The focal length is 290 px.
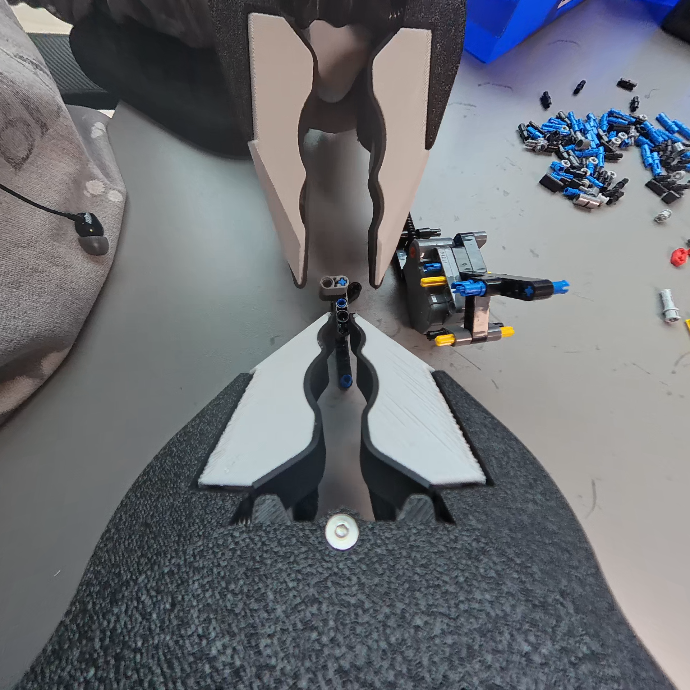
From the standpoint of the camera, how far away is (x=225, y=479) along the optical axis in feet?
0.210

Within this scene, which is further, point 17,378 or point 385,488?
point 17,378

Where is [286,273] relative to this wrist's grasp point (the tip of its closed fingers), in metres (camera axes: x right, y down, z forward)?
(-0.037, -0.031, 0.032)

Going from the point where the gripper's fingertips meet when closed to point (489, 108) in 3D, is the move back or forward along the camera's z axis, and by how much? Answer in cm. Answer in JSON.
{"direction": "forward", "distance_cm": 10.5}

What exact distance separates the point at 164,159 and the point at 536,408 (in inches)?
11.65

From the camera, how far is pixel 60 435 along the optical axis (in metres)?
0.143

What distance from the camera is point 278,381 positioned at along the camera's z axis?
0.092 meters

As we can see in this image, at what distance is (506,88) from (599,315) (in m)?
0.231

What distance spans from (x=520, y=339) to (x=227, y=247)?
198 millimetres

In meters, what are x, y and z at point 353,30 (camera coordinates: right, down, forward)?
(0.004, -0.139, 0.128)

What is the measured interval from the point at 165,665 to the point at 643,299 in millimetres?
300

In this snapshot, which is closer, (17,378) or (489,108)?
(17,378)

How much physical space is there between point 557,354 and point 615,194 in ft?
0.513

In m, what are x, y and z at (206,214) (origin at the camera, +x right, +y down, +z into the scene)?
(-0.092, -0.087, 0.193)

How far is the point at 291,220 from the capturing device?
13.2cm

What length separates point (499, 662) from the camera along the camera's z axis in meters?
0.038

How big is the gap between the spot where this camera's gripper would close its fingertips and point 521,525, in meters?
0.114

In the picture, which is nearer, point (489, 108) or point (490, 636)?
point (490, 636)

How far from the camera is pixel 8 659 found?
115mm

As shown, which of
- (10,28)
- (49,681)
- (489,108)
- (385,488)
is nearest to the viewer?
(49,681)

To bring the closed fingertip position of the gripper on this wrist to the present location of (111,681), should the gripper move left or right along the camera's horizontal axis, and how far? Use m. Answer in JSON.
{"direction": "left", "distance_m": 0.030}

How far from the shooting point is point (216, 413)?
8.0 cm

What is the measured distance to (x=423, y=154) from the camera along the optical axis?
0.427 ft

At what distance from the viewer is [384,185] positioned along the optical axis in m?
0.132

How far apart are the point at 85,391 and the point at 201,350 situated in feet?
0.194

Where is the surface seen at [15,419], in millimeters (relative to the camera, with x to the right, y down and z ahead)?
(-162, 37, 143)

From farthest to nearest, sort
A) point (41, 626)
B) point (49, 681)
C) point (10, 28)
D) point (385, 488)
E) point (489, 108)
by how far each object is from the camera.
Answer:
1. point (489, 108)
2. point (10, 28)
3. point (41, 626)
4. point (385, 488)
5. point (49, 681)
